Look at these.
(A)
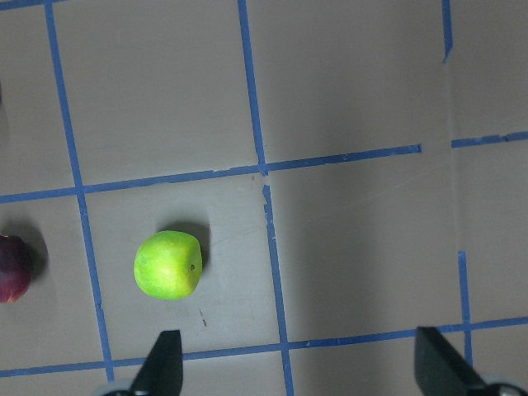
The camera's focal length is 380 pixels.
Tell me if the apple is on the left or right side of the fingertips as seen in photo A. left
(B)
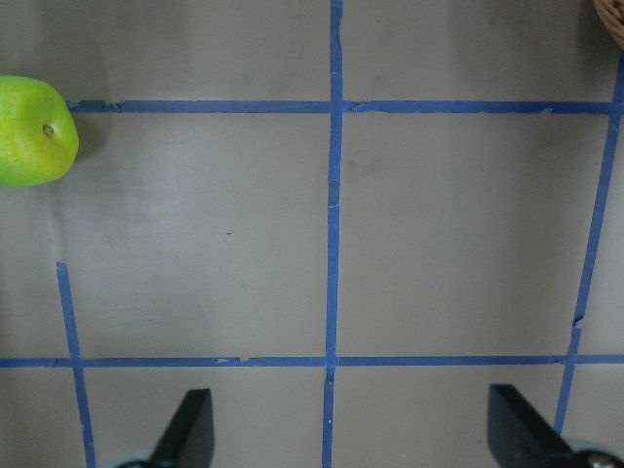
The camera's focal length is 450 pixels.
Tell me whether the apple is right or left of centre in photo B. left
